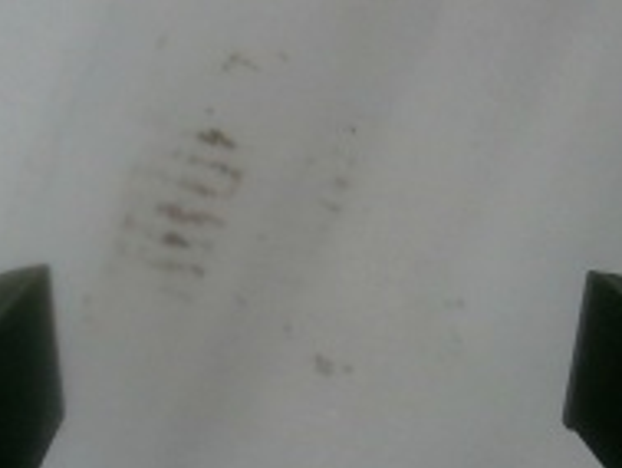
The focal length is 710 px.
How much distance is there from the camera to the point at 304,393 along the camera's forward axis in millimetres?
289

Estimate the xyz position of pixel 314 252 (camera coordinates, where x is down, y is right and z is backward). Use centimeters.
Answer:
(0.8, 0.1, -29.3)

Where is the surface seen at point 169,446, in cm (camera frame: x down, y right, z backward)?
(8.8, -5.9, -28.6)

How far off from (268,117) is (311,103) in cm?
1.8

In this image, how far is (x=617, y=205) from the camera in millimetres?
296

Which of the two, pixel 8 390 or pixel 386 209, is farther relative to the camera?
pixel 386 209

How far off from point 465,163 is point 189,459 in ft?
0.542

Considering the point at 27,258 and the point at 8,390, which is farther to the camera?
the point at 27,258

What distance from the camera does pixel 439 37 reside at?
0.301 metres

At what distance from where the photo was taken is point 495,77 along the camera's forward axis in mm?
300

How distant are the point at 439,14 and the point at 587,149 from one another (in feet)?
0.263

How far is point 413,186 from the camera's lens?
29.6 centimetres

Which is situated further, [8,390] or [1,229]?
[1,229]

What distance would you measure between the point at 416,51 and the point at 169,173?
0.112m

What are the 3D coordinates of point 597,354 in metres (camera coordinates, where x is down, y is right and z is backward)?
(0.017, 0.039, -0.101)

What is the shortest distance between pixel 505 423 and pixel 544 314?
0.152 feet

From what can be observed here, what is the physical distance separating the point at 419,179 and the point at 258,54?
8.4cm

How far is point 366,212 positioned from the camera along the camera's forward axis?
29.5 cm

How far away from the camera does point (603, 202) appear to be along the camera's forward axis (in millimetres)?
296

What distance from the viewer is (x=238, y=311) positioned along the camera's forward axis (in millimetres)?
291

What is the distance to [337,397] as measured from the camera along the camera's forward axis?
0.948 ft
